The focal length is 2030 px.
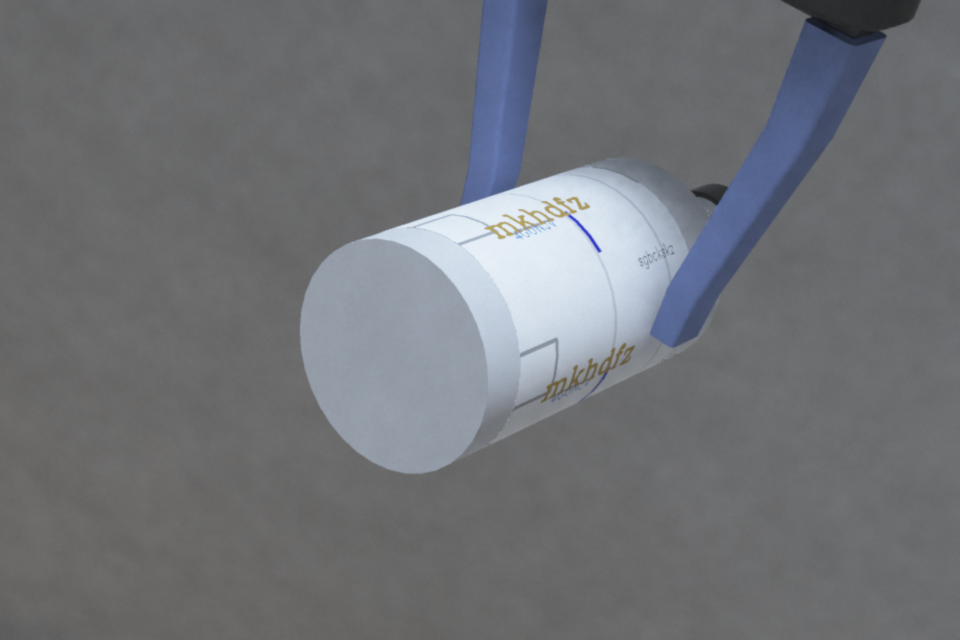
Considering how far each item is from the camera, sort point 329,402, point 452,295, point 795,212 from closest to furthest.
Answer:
1. point 452,295
2. point 329,402
3. point 795,212

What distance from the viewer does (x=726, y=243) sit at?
0.59 meters

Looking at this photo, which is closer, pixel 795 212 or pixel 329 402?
pixel 329 402

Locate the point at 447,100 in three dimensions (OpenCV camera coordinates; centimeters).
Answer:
(-1.6, -10.6, 97.7)

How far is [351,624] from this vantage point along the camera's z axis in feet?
4.74

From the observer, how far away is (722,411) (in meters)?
1.08

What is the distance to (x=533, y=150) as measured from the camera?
0.98 m

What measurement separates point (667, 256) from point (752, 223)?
0.04 metres

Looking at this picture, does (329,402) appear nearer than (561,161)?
Yes

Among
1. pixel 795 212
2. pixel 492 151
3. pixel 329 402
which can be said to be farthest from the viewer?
pixel 795 212

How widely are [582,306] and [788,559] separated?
60.4 cm

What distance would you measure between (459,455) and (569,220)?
8.3 cm

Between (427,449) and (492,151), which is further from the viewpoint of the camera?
(492,151)

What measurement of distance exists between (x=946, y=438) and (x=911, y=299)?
0.10 m

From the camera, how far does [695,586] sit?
121.9 cm

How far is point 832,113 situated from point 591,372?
104 millimetres

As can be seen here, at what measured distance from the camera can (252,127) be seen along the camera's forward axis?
3.464ft

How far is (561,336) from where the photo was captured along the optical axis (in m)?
0.58

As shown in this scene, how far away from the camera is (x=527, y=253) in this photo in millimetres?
580

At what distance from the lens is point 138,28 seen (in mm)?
1032

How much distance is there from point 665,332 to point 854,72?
101mm

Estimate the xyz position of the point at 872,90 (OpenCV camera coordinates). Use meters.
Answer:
(0.167, -0.097, 0.861)

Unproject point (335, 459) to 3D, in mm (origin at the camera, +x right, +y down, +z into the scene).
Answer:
(-91, 88, 1279)
